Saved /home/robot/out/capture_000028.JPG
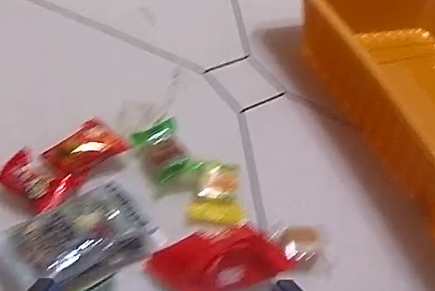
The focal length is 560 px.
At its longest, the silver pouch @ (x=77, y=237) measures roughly 8.1 cm.
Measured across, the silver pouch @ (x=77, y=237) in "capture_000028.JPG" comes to 4.6 cm.
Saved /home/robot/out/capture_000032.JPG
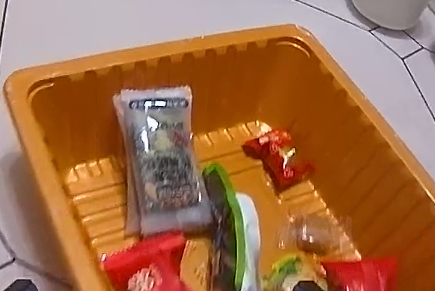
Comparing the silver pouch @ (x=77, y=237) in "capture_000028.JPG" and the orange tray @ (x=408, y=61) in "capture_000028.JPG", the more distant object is the orange tray.
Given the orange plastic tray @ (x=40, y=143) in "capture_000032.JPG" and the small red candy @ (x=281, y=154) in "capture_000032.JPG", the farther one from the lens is the small red candy.
